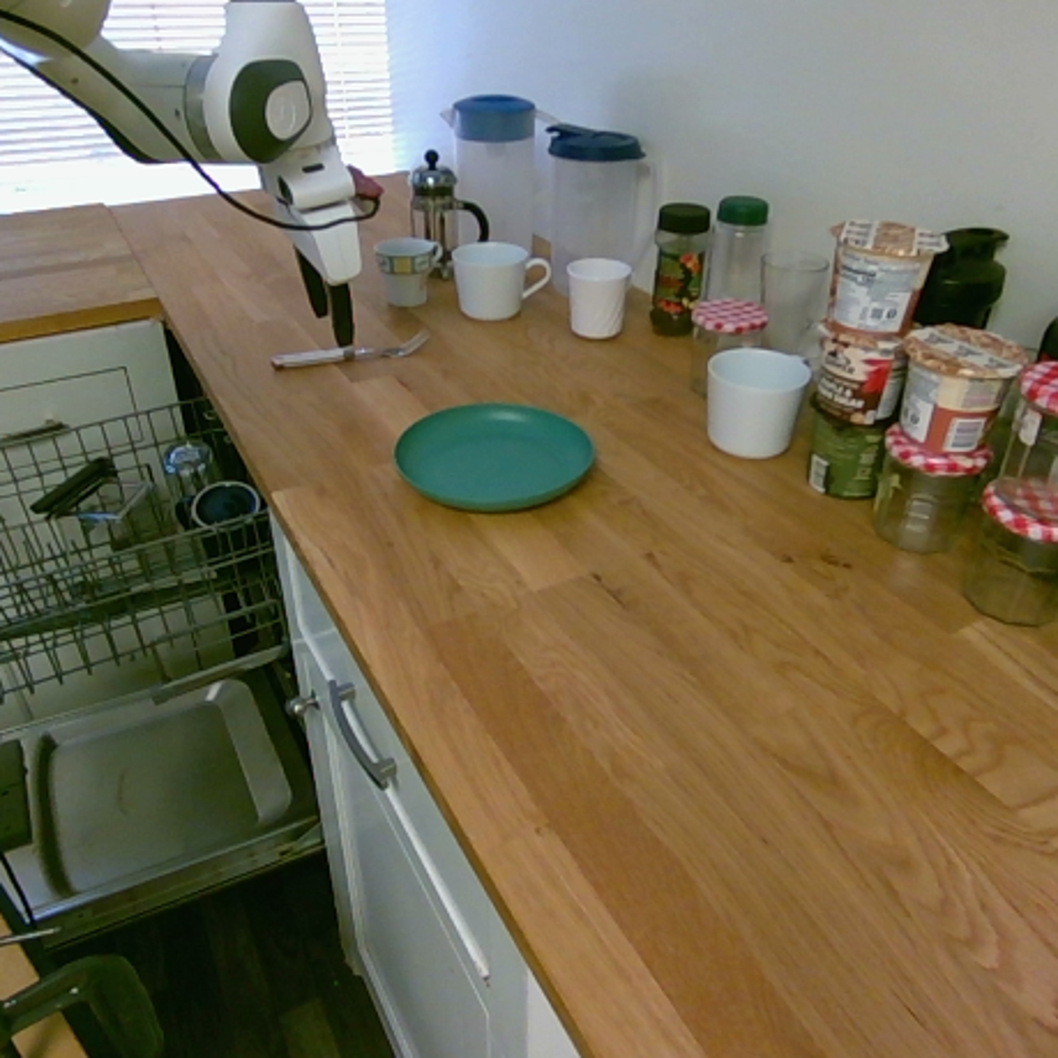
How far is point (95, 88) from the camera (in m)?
0.758
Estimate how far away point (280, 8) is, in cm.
81.1
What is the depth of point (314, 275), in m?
1.047
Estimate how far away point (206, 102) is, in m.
0.773
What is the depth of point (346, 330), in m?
1.005
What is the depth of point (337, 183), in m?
0.876
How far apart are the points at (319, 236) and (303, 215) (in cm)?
2.5
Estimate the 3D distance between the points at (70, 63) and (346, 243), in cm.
27.7
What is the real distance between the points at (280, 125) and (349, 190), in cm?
9.7
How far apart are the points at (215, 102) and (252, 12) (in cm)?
10.3
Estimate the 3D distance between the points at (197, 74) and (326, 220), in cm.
16.8
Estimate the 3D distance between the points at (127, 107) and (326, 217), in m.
0.195
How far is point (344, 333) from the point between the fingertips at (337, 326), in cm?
5.3
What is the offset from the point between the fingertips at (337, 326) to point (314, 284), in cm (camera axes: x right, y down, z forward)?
-2.8, -4.9, 0.1
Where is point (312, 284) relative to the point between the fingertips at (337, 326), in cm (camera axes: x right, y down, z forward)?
-3.0, -4.9, 0.0
